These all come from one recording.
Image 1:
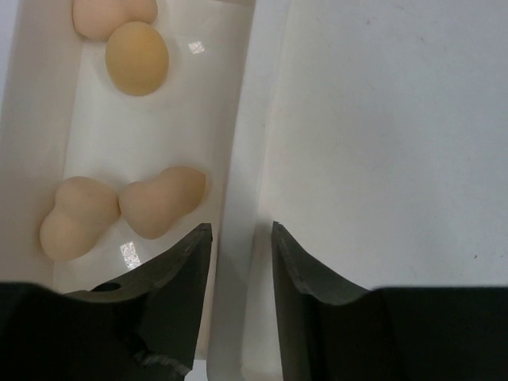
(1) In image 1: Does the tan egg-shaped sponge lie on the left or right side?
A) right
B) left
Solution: B
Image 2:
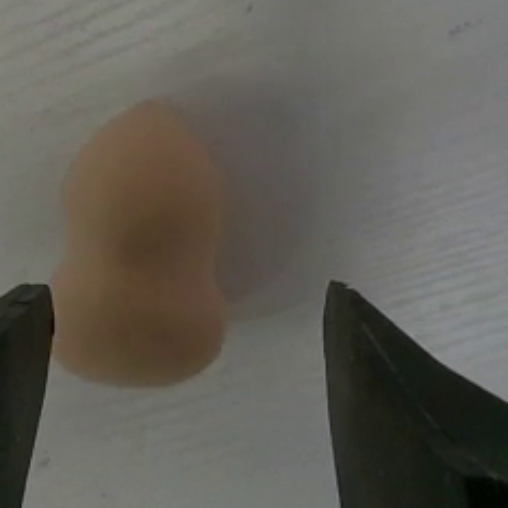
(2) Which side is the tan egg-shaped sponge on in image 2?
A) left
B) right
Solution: A
